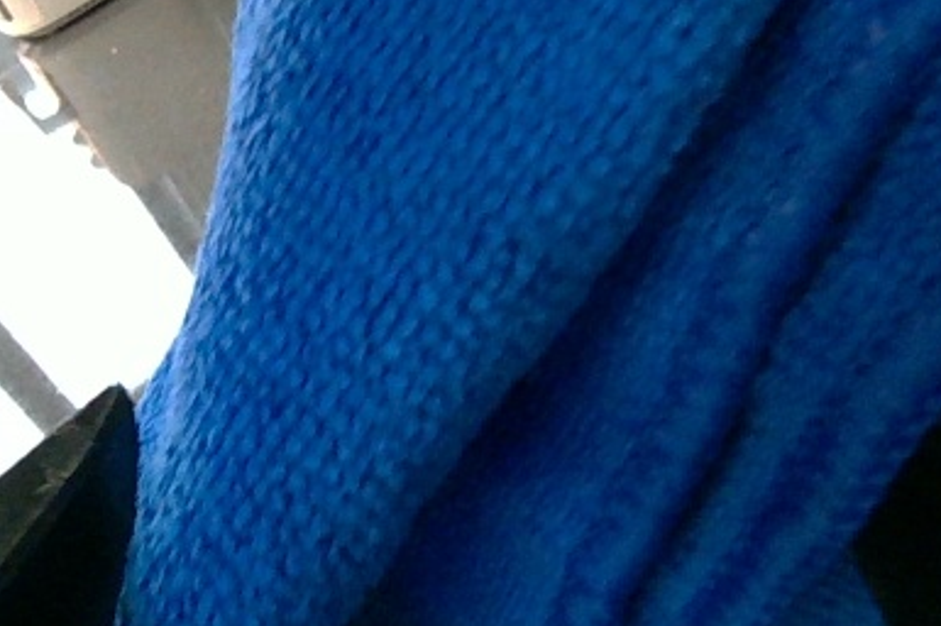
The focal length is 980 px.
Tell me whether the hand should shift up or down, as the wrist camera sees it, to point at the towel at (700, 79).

up

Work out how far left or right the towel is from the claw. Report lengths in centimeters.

1.3 right

